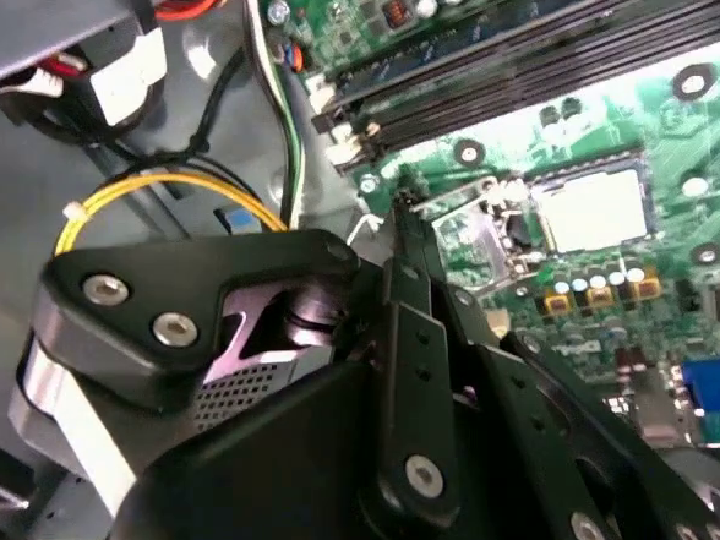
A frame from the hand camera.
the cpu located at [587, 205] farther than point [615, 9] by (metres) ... 0.04
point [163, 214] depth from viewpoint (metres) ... 0.25
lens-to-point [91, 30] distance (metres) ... 0.10
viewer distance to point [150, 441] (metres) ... 0.07
